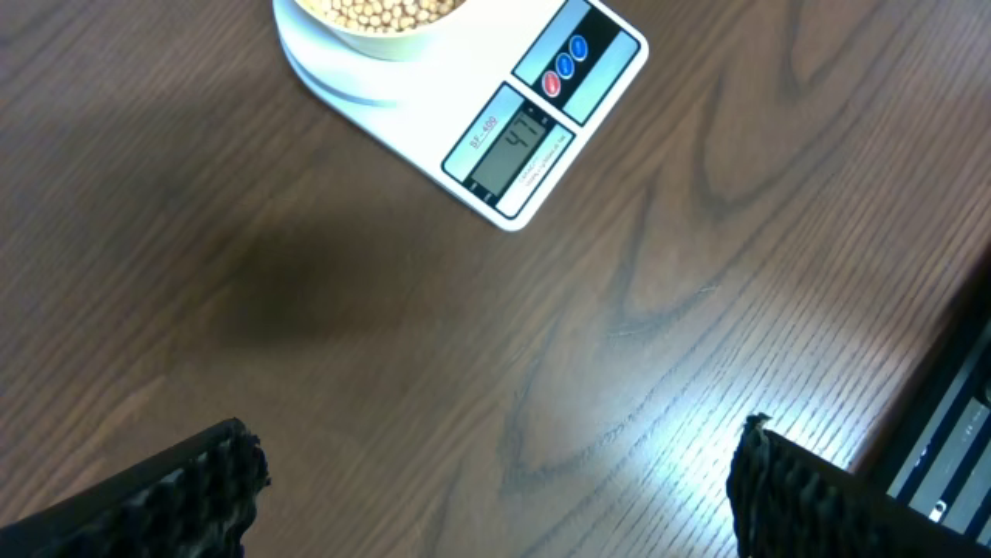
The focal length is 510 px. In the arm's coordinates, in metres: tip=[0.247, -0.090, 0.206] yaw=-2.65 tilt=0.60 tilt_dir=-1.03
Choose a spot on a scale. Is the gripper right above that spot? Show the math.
Scale: pixel (486, 110)
Spot straight below the gripper: (508, 383)
Gap right in the picture ≈ -0.015 m
Gap up in the picture ≈ 0.163 m
Picture right, in the arm's axes = (cos(yaw), sin(yaw)) = (cos(-2.65), sin(-2.65)) = (-0.882, -0.472)
Picture up, in the arm's axes = (-sin(yaw), cos(yaw)) = (0.472, -0.882)
Move = gap right × picture right + gap up × picture up = -0.015 × (-0.882, -0.472) + 0.163 × (0.472, -0.882) = (0.090, -0.137) m
New position = tip + move = (0.247, -0.090) + (0.090, -0.137) = (0.337, -0.227) m
Distance to move = √(0.090² + (-0.137)²) = 0.164 m
Lined up (within 0.02 m)? 0.164 ≥ 0.02, so no
